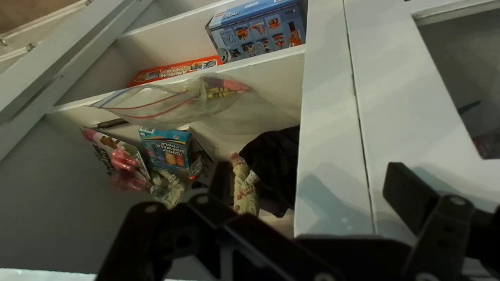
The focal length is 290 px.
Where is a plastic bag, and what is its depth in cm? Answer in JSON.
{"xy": [160, 107], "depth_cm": 35.9}
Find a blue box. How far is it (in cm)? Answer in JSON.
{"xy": [254, 29], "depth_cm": 59.5}
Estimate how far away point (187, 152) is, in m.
0.511
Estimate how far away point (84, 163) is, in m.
0.610
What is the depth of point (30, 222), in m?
0.496
